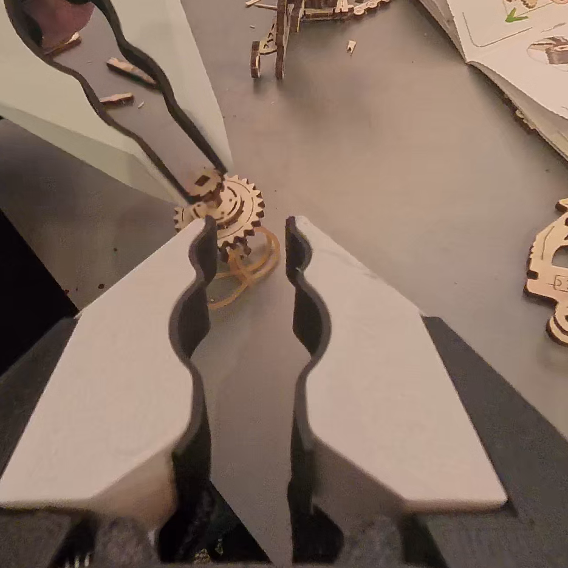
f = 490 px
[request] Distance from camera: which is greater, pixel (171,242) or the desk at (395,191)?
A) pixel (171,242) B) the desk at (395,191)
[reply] B)
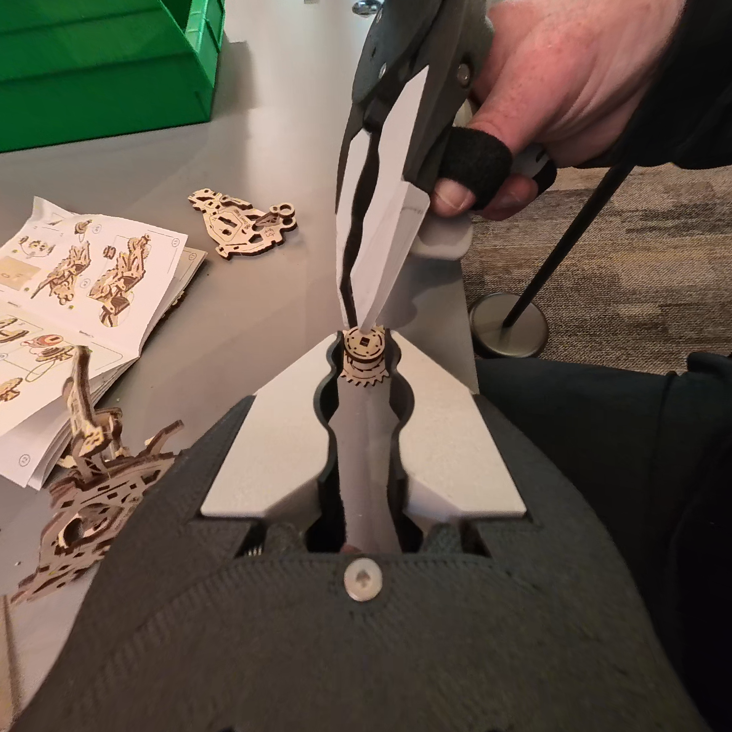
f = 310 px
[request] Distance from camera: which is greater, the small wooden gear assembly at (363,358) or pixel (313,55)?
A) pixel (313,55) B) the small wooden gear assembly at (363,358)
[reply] A)
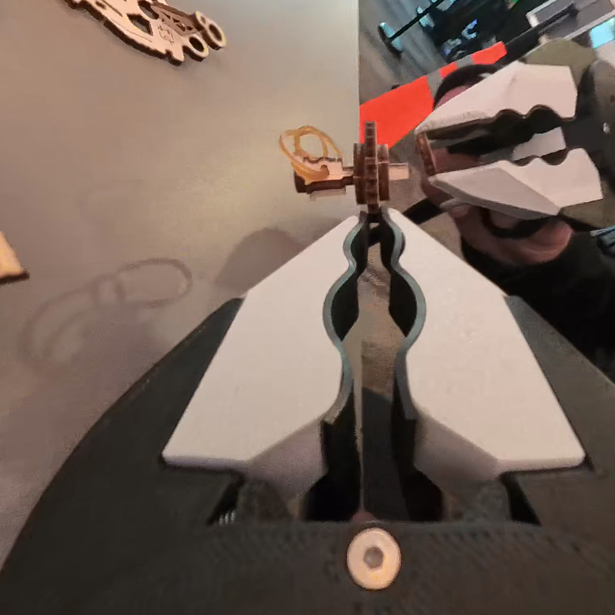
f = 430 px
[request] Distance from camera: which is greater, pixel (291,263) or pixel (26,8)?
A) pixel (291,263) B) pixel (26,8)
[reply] B)
